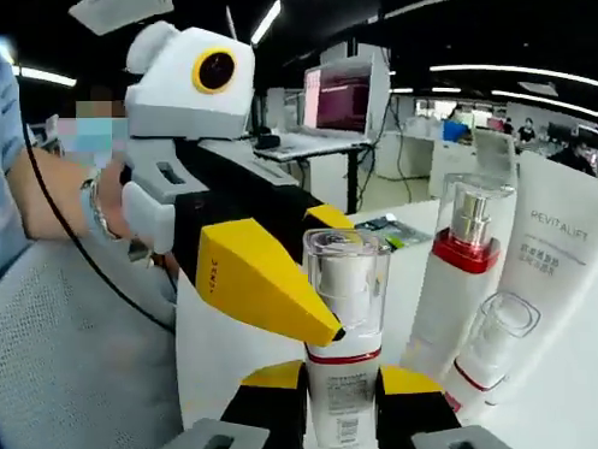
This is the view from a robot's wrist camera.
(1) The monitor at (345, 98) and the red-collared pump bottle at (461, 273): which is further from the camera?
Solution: monitor
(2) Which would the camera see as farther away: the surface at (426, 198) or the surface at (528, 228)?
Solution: surface at (426, 198)
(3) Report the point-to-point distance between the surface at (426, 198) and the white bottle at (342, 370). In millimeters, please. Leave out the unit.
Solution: 3018
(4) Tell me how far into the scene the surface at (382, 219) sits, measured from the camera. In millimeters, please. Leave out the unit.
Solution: 472
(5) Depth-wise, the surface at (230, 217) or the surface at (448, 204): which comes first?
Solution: surface at (230, 217)
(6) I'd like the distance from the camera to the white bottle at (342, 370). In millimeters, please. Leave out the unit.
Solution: 82
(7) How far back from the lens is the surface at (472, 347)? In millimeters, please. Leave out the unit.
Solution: 89
